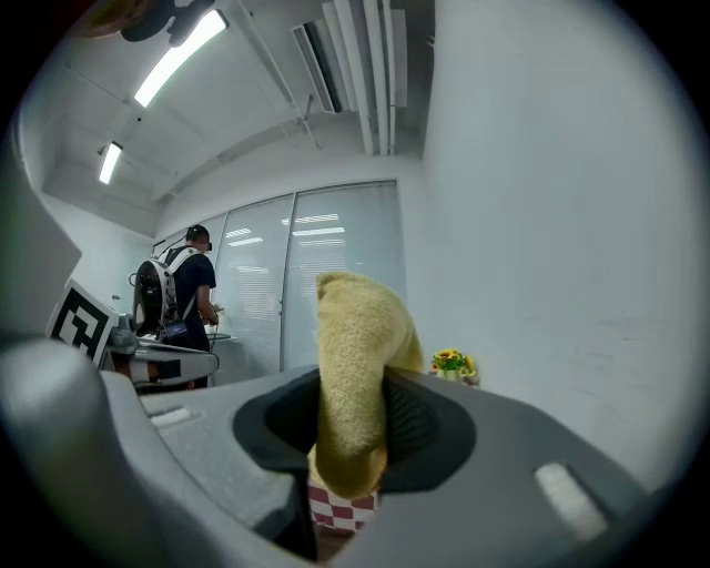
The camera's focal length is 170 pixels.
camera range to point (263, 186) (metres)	1.821
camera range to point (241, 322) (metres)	1.510
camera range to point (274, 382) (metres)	0.072
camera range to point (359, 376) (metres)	0.086
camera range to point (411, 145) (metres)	1.556
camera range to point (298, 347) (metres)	1.348
